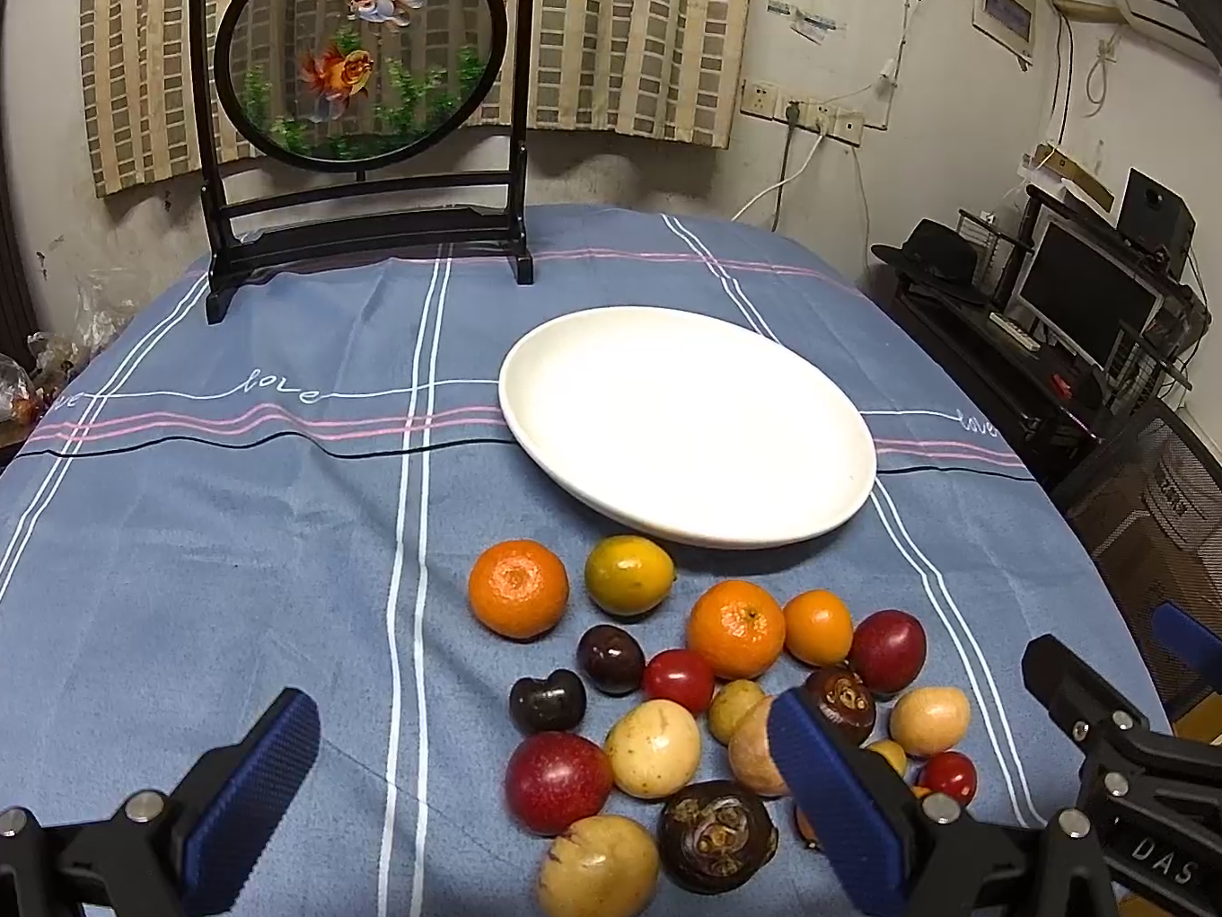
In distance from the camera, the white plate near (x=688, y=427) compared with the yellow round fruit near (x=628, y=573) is farther.
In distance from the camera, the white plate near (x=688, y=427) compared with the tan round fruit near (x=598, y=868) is farther.
